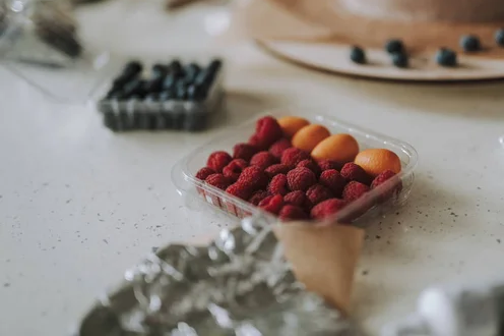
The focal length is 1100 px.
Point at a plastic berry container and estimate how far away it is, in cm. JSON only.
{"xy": [245, 209], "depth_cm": 66.7}
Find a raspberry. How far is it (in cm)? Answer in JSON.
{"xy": [327, 208], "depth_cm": 65.3}
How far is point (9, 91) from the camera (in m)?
0.905
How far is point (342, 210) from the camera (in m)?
0.650
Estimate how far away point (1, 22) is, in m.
0.933
